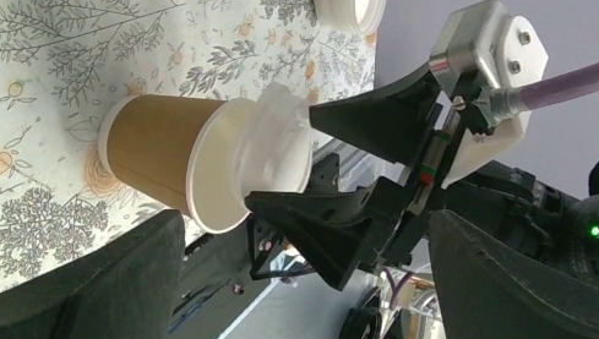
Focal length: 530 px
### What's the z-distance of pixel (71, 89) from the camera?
0.328 metres

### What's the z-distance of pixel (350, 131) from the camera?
0.356 metres

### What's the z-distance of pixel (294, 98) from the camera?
0.343 metres

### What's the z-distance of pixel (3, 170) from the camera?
0.302 metres

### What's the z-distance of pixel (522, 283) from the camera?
0.089 metres

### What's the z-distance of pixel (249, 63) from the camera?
0.488 metres

